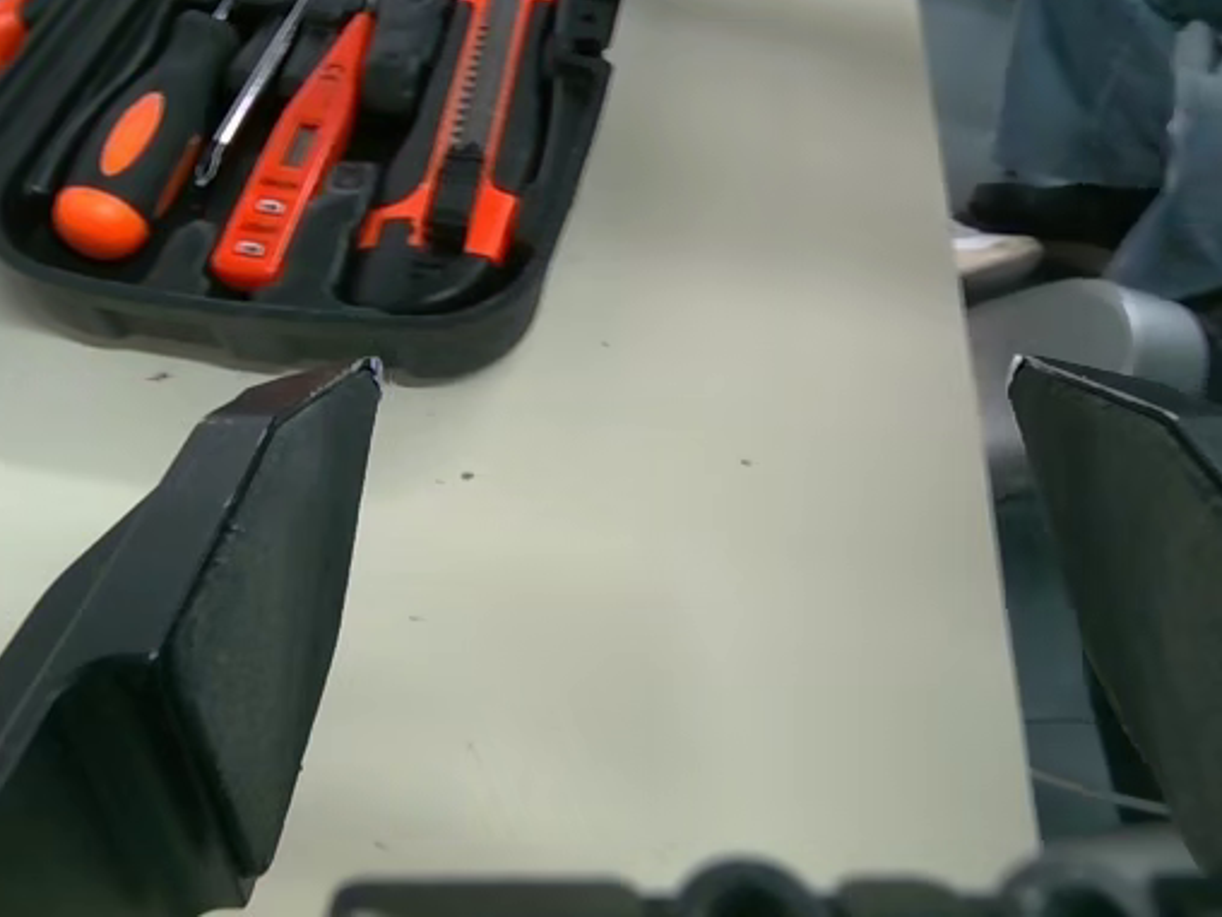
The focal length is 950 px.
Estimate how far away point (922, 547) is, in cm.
22.1
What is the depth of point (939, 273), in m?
0.27
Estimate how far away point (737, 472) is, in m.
0.23
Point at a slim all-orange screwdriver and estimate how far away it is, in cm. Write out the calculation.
Position in the image: (299, 160)
Endpoints: (270, 136), (331, 165)
Size in pixels = √((331 − 270)² + (165 − 136)²) = 68 px
Physical size ≈ 1.9 cm
Distance from the camera = focal length × physical size / size in pixels = 950 × 1.9 / 68 = 26.5 cm
